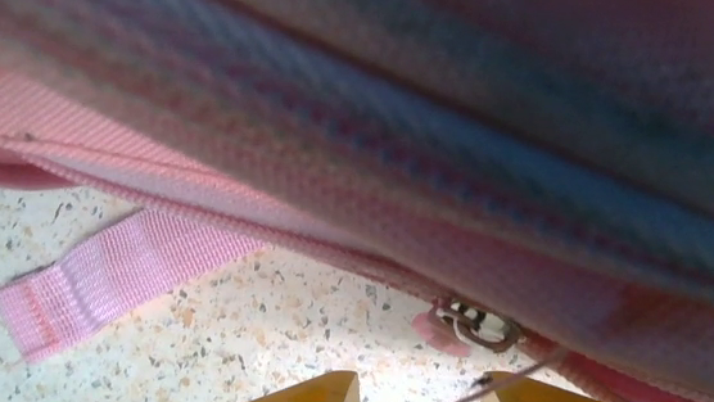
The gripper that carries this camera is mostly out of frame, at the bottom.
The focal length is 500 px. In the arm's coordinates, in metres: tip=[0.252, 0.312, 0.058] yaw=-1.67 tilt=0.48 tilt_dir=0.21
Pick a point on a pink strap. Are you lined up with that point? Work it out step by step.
Pink strap: pixel (117, 276)
Where the gripper would land: (445, 335)
Gap right in the image ~ -0.102 m
Gap up in the image ~ 0.015 m
Image right, in the arm's axes = (cos(yaw), sin(yaw)) = (cos(-1.67), sin(-1.67)) = (-0.099, -0.995)
Image up, in the arm's axes = (-sin(yaw), cos(yaw)) = (0.995, -0.099)
Move = gap right * image right + gap up * image up = -0.102 * (-0.099, -0.995) + 0.015 * (0.995, -0.099) = (0.025, 0.100) m
Target = tip + move = (0.252, 0.312) + (0.025, 0.100) = (0.277, 0.412) m
Length of the move = sqrt(0.025**2 + 0.100**2) = 0.103 m
Lined up (within 0.02 m)? 0.103 >= 0.02, so no
